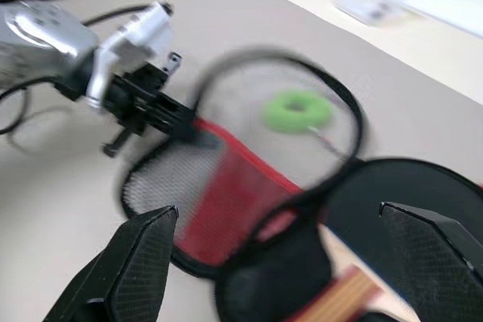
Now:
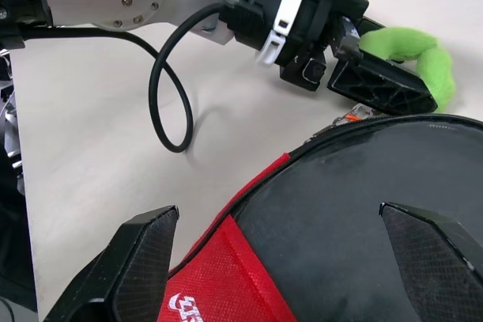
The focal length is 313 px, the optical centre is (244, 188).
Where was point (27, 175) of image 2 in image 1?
out of view
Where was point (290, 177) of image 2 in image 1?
[144, 172]
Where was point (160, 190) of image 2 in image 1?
[54, 176]
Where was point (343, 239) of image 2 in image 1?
hidden
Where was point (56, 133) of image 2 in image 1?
out of view
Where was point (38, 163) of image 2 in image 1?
out of view
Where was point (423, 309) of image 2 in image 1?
on the gripper
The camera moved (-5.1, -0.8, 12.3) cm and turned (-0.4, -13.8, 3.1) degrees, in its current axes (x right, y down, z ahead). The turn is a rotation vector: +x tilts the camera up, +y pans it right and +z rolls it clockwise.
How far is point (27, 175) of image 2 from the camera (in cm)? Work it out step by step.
In image 1: out of view, so can't triangulate
Depth by eye ≈ 26.5 cm
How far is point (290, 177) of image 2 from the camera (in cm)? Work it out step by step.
In image 1: (144, 172)
Lens distortion: small
Without the rotation = (144, 172) rotated by (0.4, 13.8, -3.1) degrees = (222, 174)
Shift in x = 222 − 290 = -68 px
Pixels from centre = 222 − 244 = -22 px
Depth = (focal length × move right − pixels from centre × move ahead) / shift = (313 × (-5.1) − (-22) × 12.3) / (-68) = (-1596.3 − (-270.6)) / (-68) = -1325.7 / (-68) = 19.5 cm
